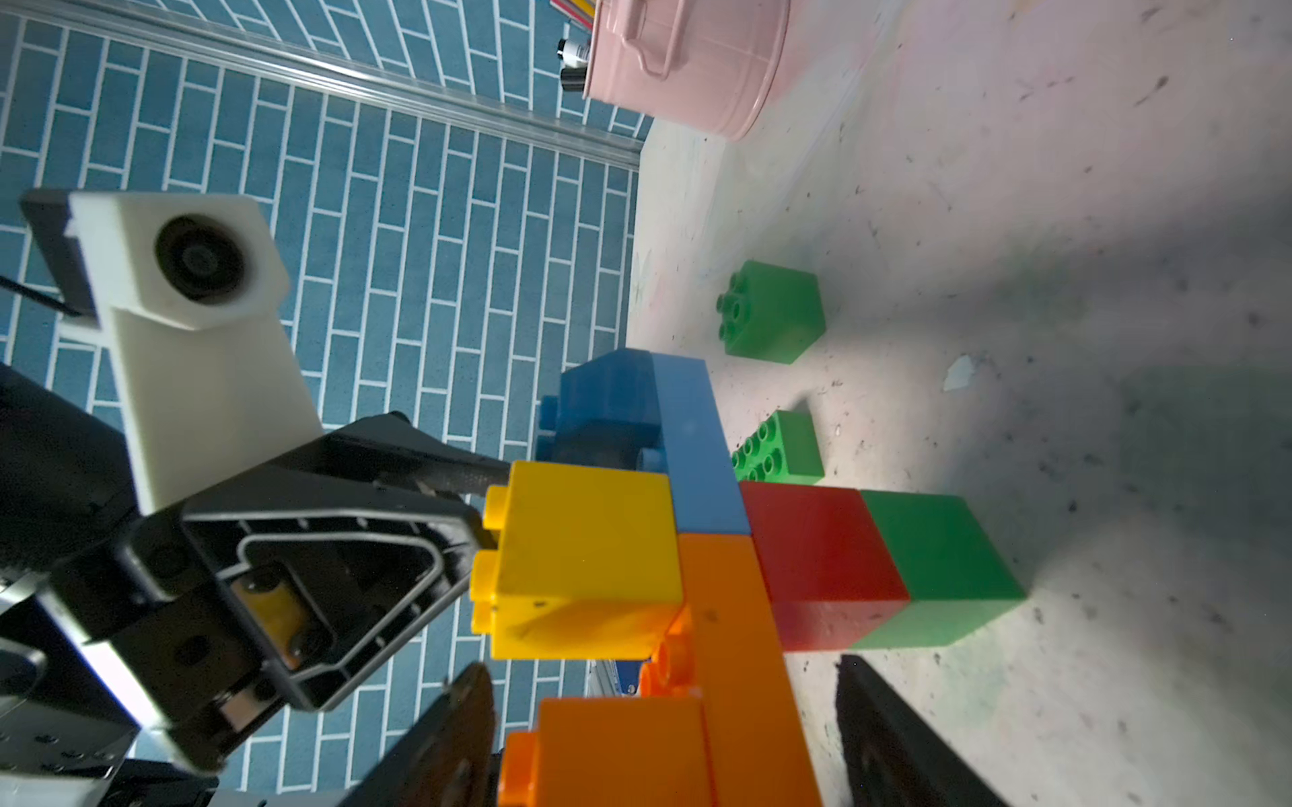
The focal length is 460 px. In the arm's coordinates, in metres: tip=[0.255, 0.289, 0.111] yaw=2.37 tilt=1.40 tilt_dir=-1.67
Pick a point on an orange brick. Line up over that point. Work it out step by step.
Orange brick: pixel (616, 752)
Going straight down, the gripper lands at: (659, 677)
Gap right in the image: about 0.023 m (as if seen from straight overhead; perspective puts the point's pixel left of the landing spot)
Gap up in the image: about -0.007 m
Image right, in the arm's axes = (cos(yaw), sin(yaw)) = (cos(2.37), sin(2.37)) = (-0.717, 0.697)
Image up, in the arm's axes = (-sin(yaw), cos(yaw)) = (-0.697, -0.717)
Move = gap right * image right + gap up * image up = 0.023 * (-0.717, 0.697) + (-0.007) * (-0.697, -0.717) = (-0.012, 0.021) m
Target = tip + move = (0.255, 0.289) + (-0.012, 0.021) = (0.243, 0.310) m
Length of the move = sqrt((-0.012)^2 + 0.021^2) = 0.024 m
Lined up before moving (within 0.02 m)? 0.024 >= 0.02, so no
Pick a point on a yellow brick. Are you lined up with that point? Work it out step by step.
Yellow brick: pixel (576, 586)
Going straight down, the gripper lands at: (659, 677)
Gap right in the image: about 0.010 m (as if seen from straight overhead; perspective puts the point's pixel left of the landing spot)
Gap up in the image: about 0.015 m
Image right, in the arm's axes = (cos(yaw), sin(yaw)) = (cos(2.37), sin(2.37)) = (-0.717, 0.697)
Image up, in the arm's axes = (-sin(yaw), cos(yaw)) = (-0.697, -0.717)
Move = gap right * image right + gap up * image up = 0.010 * (-0.717, 0.697) + 0.015 * (-0.697, -0.717) = (-0.018, -0.004) m
Target = tip + move = (0.255, 0.289) + (-0.018, -0.004) = (0.237, 0.285) m
Length of the move = sqrt((-0.018)^2 + (-0.004)^2) = 0.018 m
Lined up (within 0.02 m)? 0.018 < 0.02, so yes
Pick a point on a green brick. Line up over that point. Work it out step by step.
Green brick: pixel (778, 455)
Going straight down, the gripper lands at: (659, 677)
Gap right in the image: about -0.074 m (as if seen from straight overhead; perspective puts the point's pixel right of the landing spot)
Gap up in the image: about 0.079 m
Image right, in the arm's axes = (cos(yaw), sin(yaw)) = (cos(2.37), sin(2.37)) = (-0.717, 0.697)
Image up, in the arm's axes = (-sin(yaw), cos(yaw)) = (-0.697, -0.717)
Move = gap right * image right + gap up * image up = -0.074 * (-0.717, 0.697) + 0.079 * (-0.697, -0.717) = (-0.002, -0.108) m
Target = tip + move = (0.255, 0.289) + (-0.002, -0.108) = (0.253, 0.181) m
Length of the move = sqrt((-0.002)^2 + (-0.108)^2) = 0.108 m
Lined up before moving (within 0.02 m)? 0.108 >= 0.02, so no
